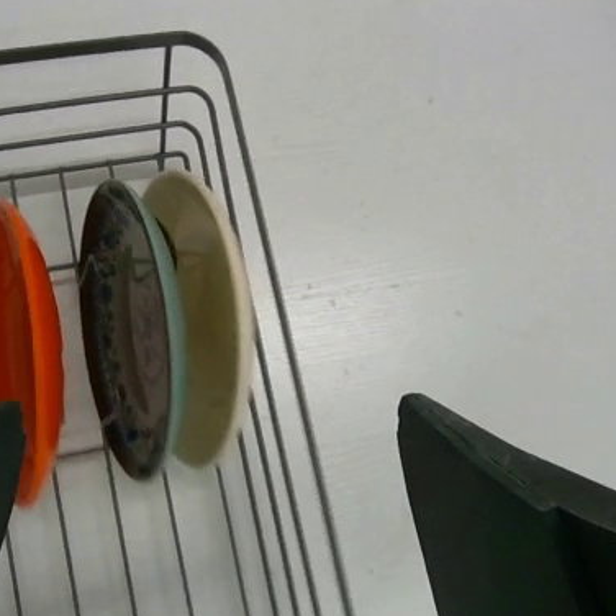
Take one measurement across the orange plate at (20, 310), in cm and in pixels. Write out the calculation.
Real span ≈ 13.3 cm
Opposite edges: (12, 206), (33, 502)
Span in pixels = √((33 - 12)² + (502 - 206)²) = 297 px
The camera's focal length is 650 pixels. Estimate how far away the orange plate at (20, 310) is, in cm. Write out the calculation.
Distance from the camera = focal length × real span / span in pixels = 650 × 13.3 / 297 = 29.1 cm
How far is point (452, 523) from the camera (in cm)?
11.3
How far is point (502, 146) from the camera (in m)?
0.46
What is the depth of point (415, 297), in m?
0.43
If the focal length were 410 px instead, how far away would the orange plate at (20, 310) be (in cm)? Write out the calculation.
Distance from the camera = focal length × real span / span in pixels = 410 × 13.3 / 297 = 18.4 cm
